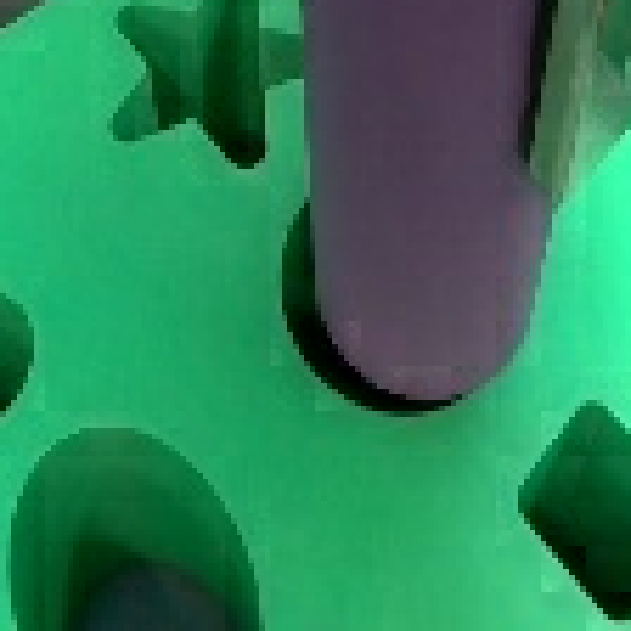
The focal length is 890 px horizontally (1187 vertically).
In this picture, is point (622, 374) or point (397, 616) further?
point (622, 374)

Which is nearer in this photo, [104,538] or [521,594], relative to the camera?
[521,594]

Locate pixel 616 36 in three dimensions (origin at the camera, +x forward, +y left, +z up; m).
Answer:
(0.108, -0.039, 0.027)

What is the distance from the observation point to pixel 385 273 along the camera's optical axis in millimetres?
153

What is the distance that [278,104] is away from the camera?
21.7cm

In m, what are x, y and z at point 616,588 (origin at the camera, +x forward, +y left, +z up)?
(0.205, -0.070, -0.047)

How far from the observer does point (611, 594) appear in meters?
0.21

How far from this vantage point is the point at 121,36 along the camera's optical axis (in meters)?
0.23

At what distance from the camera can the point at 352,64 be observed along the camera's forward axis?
0.13 m

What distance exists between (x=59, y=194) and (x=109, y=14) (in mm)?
47

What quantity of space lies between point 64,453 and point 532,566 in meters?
0.09

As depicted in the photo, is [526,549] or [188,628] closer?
[526,549]

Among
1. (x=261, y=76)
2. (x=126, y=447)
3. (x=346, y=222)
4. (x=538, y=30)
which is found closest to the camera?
(x=538, y=30)

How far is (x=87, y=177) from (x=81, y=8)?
4.5 centimetres

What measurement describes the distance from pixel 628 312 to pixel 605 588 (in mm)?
52

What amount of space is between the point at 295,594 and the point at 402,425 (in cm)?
3.3

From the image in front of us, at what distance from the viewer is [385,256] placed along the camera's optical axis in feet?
0.49

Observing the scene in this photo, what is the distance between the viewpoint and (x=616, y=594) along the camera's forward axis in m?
0.20

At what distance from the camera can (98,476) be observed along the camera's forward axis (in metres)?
0.19

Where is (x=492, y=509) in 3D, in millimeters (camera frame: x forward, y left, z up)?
(171, -34, -28)

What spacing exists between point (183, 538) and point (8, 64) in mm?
98

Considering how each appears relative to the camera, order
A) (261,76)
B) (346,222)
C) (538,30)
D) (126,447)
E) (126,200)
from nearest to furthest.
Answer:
1. (538,30)
2. (346,222)
3. (126,447)
4. (126,200)
5. (261,76)

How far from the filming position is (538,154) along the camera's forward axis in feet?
0.43
